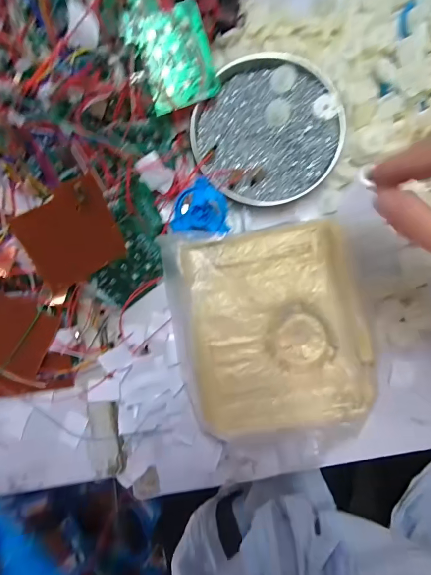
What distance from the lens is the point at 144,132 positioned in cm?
29.1

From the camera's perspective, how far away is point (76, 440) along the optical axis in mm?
318

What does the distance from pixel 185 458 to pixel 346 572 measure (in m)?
0.16

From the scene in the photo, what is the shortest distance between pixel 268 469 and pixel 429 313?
213 millimetres

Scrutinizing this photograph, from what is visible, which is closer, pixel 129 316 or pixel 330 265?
pixel 330 265

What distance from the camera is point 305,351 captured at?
1.022 feet

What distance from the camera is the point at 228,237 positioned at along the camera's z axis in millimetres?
306

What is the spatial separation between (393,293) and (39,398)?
349 mm

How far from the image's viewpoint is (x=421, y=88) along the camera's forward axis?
29.6 cm

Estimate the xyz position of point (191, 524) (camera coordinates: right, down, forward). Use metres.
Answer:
(-0.027, 0.269, 0.380)

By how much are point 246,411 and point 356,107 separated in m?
0.29

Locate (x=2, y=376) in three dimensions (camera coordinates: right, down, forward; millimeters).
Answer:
(-191, 80, 300)

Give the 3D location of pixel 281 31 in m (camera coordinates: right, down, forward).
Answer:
(0.064, -0.248, 0.326)

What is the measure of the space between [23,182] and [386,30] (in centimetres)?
33.6

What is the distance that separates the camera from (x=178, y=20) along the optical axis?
11.31 inches

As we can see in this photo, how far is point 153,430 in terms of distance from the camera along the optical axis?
32.5 cm

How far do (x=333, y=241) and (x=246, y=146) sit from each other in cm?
12.6

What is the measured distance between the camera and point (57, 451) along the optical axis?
12.57 inches

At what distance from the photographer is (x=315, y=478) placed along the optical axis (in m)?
0.38
